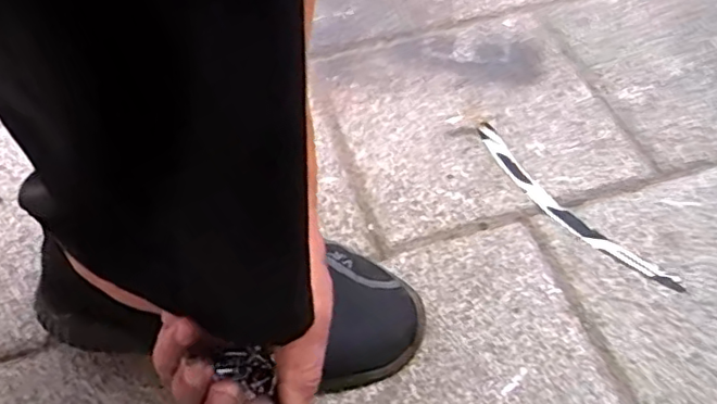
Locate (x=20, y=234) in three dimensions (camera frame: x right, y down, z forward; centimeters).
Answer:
(-27.5, 2.6, 54.0)

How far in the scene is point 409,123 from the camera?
601mm

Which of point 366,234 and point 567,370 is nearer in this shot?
point 567,370

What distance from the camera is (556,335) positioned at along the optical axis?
0.47m

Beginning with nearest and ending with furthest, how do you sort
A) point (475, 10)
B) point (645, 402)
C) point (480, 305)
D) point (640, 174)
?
1. point (645, 402)
2. point (480, 305)
3. point (640, 174)
4. point (475, 10)

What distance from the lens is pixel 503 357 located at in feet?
1.50

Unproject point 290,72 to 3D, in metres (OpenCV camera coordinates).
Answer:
(-0.024, -0.045, 0.231)

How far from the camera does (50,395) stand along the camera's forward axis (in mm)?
459

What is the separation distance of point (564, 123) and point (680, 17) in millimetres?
205

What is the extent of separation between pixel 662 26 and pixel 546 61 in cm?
13.1

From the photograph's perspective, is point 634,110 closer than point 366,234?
No

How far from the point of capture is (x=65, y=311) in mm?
447

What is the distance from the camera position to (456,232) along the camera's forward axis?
0.53m

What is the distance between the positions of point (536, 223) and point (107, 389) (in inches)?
13.45

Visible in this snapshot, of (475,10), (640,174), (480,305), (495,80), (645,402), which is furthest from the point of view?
(475,10)

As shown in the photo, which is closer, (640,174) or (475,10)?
(640,174)

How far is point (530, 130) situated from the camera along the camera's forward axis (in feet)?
1.93

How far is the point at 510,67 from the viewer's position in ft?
2.09

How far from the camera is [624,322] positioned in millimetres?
470

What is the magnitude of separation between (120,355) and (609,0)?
0.58m

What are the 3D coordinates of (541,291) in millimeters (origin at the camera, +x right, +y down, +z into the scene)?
(135, 66, 489)

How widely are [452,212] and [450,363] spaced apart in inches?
5.14

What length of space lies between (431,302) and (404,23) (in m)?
0.34
